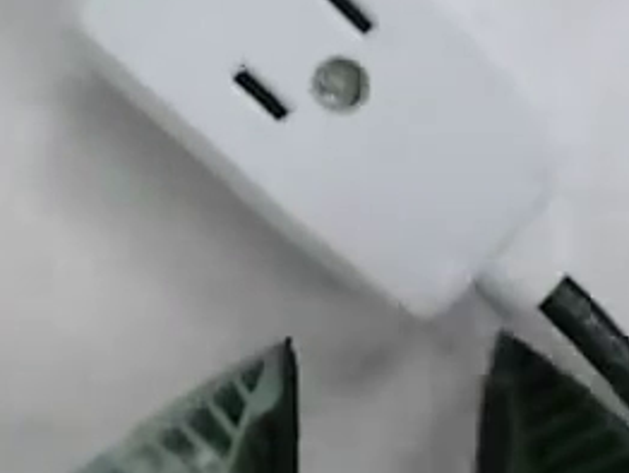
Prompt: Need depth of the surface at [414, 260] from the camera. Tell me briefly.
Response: Looks like 11.2 centimetres.

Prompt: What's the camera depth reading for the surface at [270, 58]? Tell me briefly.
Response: Its depth is about 11.0 centimetres.

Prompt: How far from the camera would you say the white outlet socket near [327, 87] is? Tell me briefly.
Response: Approximately 11.2 centimetres.

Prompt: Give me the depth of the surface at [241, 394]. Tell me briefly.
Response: Somewhere near 11.6 centimetres.

